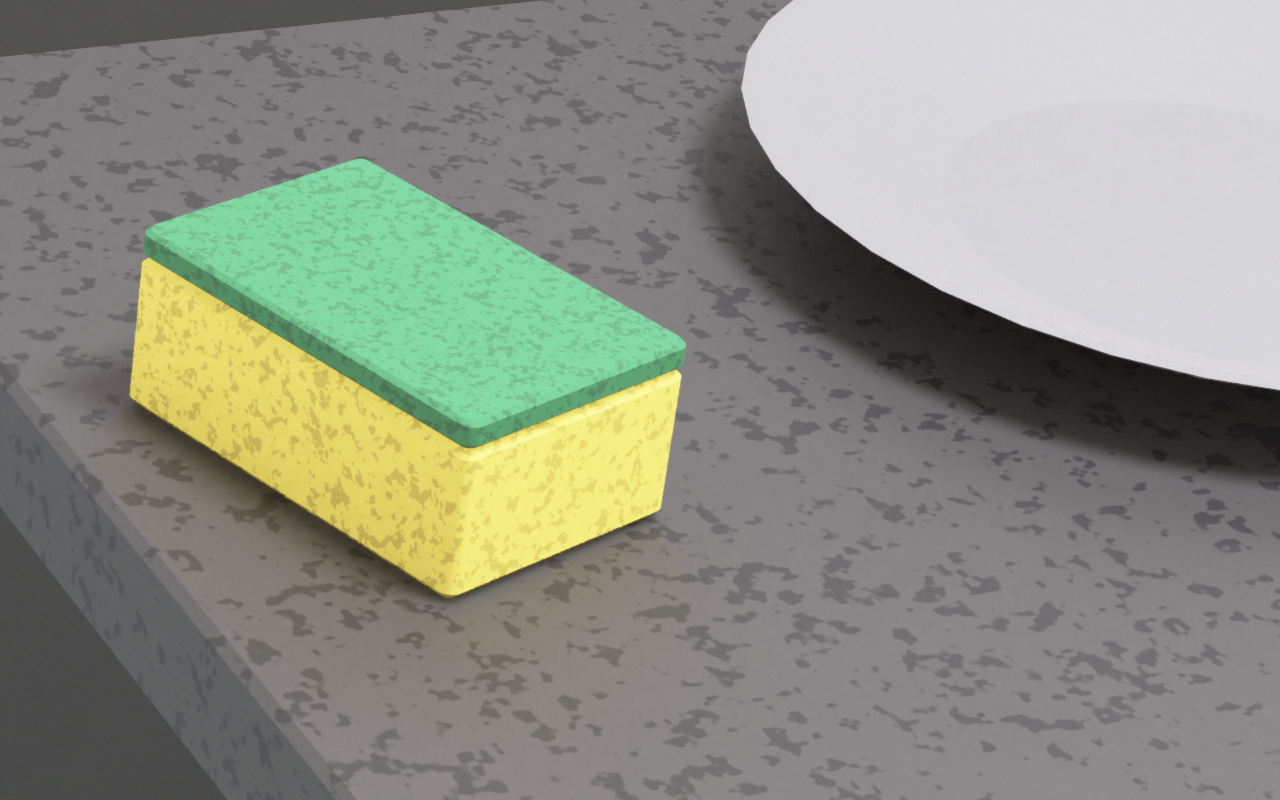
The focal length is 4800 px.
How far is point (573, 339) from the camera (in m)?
0.913
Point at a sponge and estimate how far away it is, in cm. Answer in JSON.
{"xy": [405, 373], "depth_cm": 89.2}
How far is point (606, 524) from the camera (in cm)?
92.4
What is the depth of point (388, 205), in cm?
95.2
